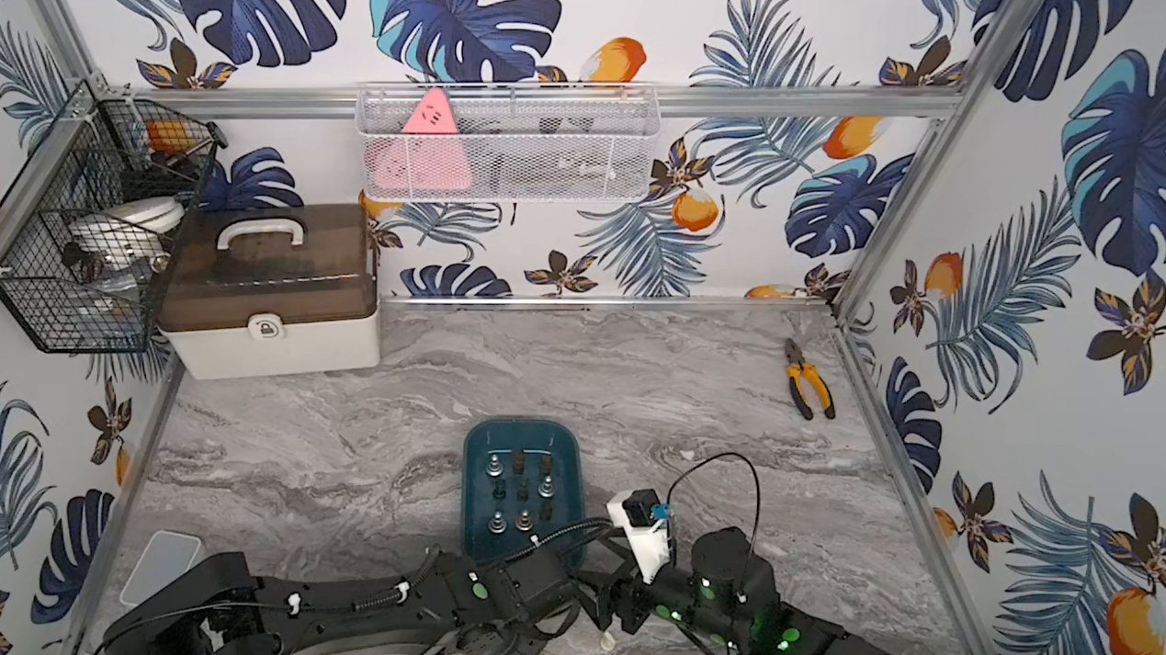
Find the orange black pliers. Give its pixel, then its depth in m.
(800, 373), 1.132 m
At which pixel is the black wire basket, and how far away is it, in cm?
(76, 247), 86.0 cm
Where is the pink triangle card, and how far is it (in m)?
(430, 141), 0.942 m
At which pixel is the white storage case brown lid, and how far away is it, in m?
(264, 289), 1.041 m
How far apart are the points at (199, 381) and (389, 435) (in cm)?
33.7
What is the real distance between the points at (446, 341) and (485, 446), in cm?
26.1
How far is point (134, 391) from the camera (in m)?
1.09
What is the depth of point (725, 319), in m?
1.22
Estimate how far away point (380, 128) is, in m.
0.96
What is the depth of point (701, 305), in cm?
127.6
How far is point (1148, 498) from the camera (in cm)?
68.8
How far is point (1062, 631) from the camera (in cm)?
79.4
